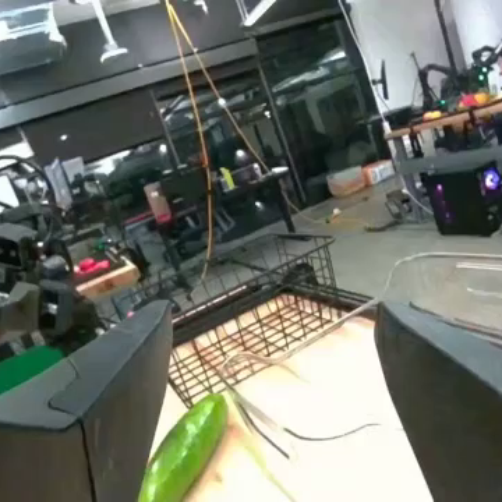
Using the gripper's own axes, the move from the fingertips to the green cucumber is 63 millimeters to the left, 261 millimeters down and 229 millimeters forward.
